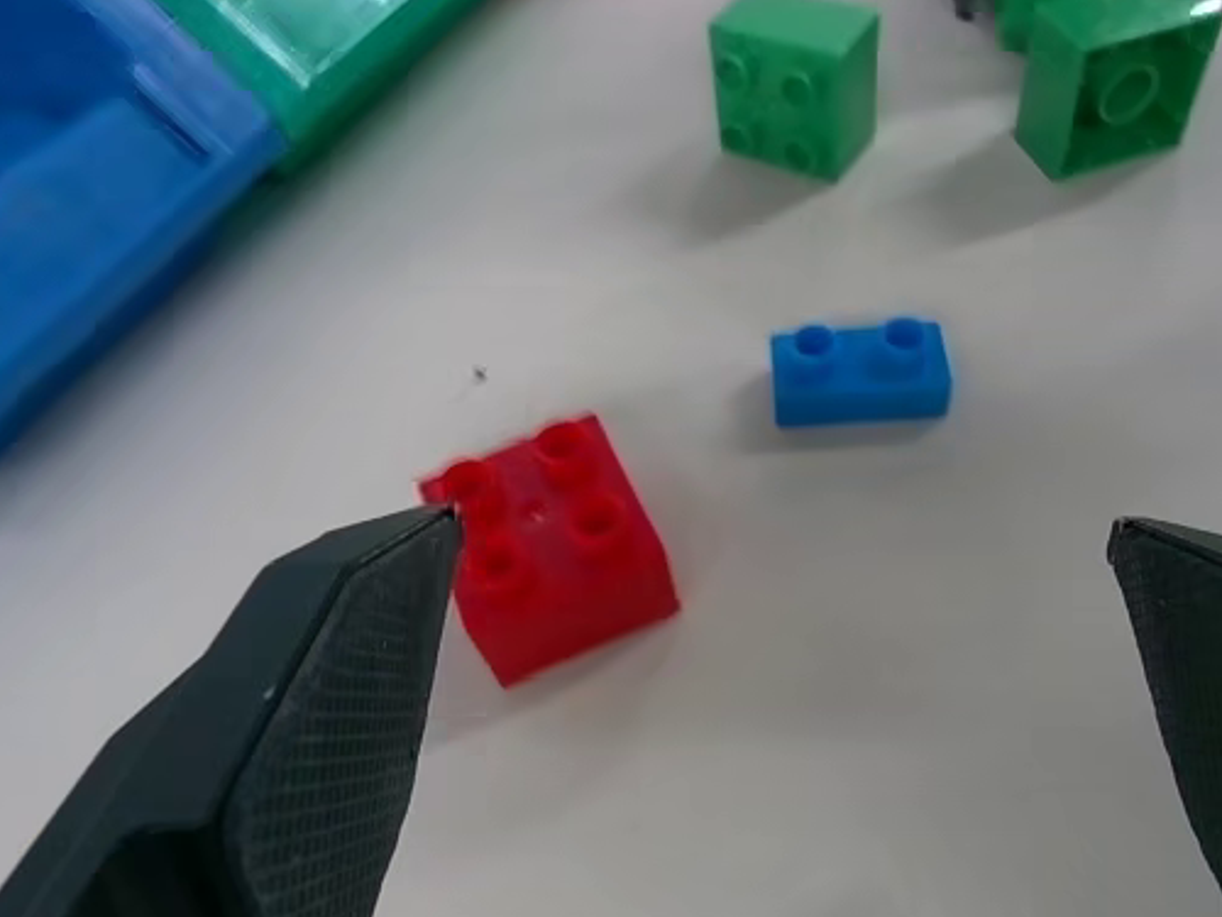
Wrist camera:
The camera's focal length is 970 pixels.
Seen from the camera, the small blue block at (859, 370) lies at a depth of 170 millimeters.
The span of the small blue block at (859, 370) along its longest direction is 31 millimeters.
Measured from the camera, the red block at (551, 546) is 147 millimeters away.
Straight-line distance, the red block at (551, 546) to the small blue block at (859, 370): 63 millimeters.
